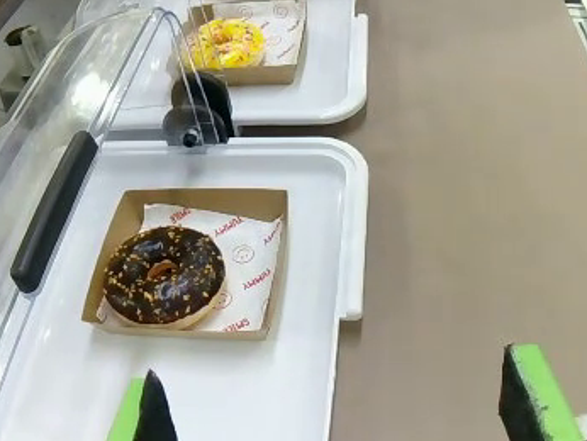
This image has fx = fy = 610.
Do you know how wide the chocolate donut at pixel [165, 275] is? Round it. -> 4 inches
